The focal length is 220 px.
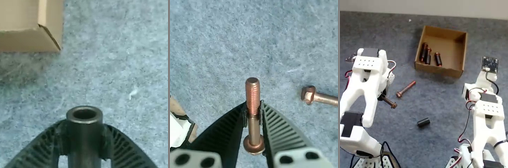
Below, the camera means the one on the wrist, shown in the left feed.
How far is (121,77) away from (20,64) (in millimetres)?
85

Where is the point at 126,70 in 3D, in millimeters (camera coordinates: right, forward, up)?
(35, 179, 11)

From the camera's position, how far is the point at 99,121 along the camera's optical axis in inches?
4.46

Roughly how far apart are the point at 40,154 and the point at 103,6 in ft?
0.45

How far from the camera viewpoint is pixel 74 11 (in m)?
0.19

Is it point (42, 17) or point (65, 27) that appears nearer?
point (42, 17)

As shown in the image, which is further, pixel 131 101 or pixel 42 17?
pixel 131 101

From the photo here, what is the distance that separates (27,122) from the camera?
181 mm

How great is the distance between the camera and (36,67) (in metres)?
0.19

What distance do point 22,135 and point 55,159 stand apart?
0.09 metres

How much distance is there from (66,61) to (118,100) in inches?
2.10

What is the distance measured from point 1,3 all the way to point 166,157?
0.18m

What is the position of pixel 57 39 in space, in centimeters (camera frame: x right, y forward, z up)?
(-2.0, 16.9, 3.3)

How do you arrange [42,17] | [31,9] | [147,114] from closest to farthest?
[42,17] → [147,114] → [31,9]

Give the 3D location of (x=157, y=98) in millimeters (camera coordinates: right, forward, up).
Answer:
(58, 174, -11)

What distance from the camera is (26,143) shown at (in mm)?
180

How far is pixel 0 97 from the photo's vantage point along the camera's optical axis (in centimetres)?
18.7

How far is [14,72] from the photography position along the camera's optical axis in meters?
0.19

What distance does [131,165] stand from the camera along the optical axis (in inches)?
3.59

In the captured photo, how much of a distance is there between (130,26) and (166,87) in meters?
0.06

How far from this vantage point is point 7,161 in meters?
0.18

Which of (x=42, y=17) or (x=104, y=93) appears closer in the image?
(x=42, y=17)

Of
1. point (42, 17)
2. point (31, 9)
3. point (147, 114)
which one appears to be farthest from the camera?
point (31, 9)
